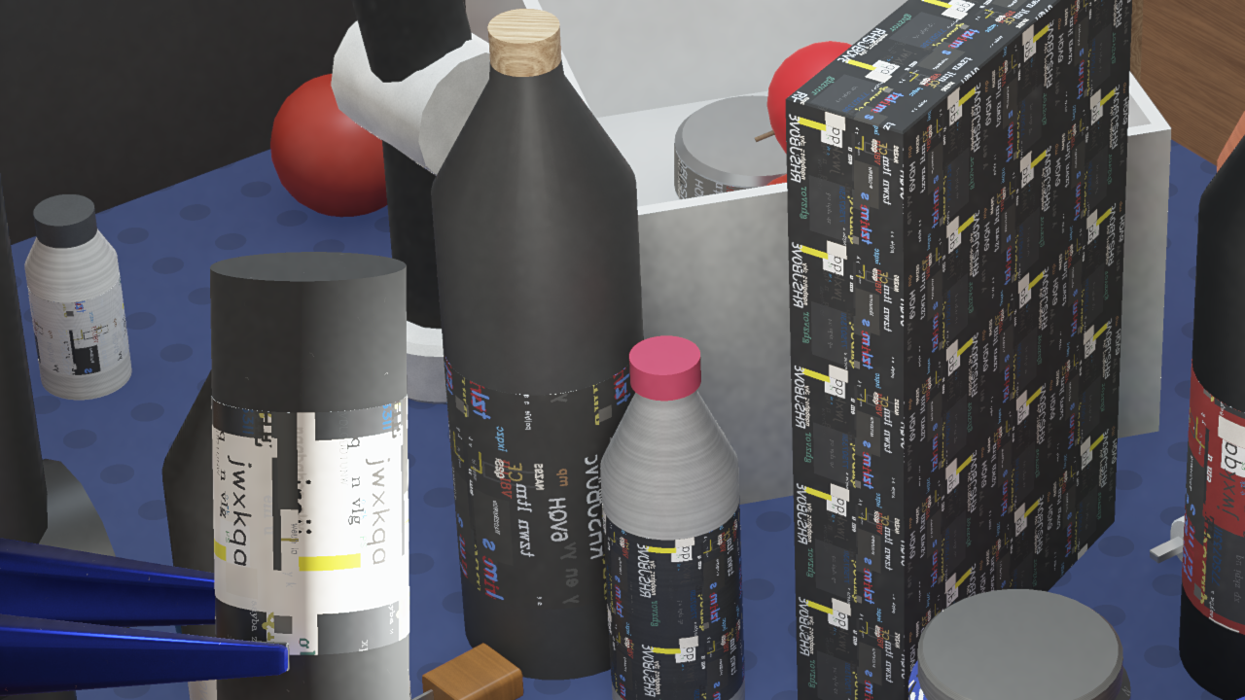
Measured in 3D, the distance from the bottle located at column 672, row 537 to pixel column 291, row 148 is 0.49 m.
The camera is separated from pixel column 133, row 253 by 2.12 m.
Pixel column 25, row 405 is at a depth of 1.51 m.
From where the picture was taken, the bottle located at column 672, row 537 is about 1.70 m away.
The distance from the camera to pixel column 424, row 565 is 1.88 m.
